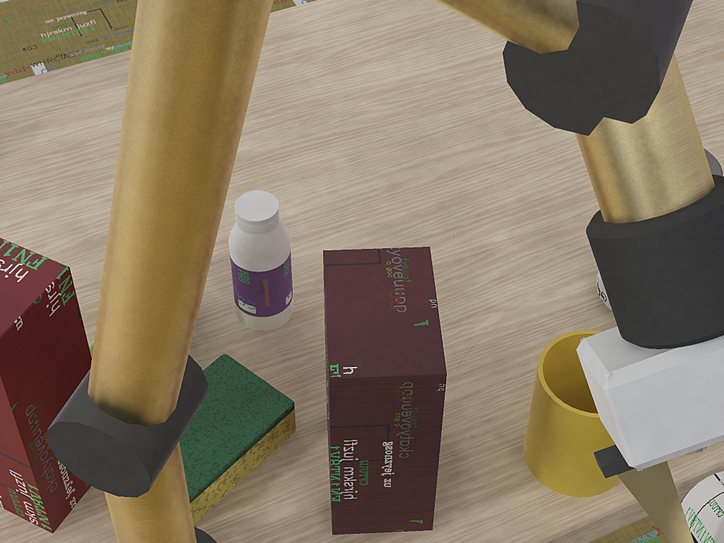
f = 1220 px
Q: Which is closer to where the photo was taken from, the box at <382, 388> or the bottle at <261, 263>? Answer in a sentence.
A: It looks like the box is nearer.
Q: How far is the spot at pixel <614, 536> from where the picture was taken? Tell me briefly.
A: About 1.768 m.
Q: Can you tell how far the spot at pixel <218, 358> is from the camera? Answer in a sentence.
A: I'd say 0.831 m.
